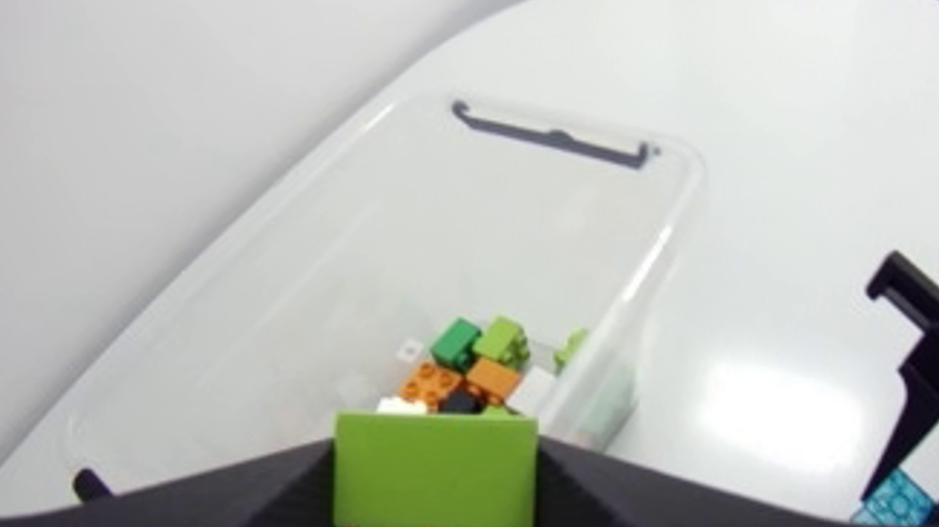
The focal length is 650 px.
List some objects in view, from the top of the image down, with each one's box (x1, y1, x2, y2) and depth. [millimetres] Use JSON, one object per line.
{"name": "clear plastic bin", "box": [63, 98, 703, 490], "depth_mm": 405}
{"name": "orange toy block", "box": [467, 357, 521, 403], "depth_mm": 394}
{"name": "orange toy block", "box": [397, 360, 461, 412], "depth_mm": 418}
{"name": "blue patterned cube", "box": [850, 469, 936, 527], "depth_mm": 237}

